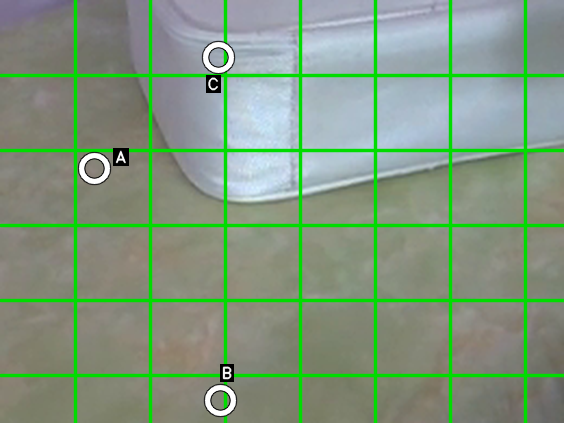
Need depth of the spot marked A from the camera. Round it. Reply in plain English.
Close to 0.47m.
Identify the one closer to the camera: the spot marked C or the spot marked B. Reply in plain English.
the spot marked B
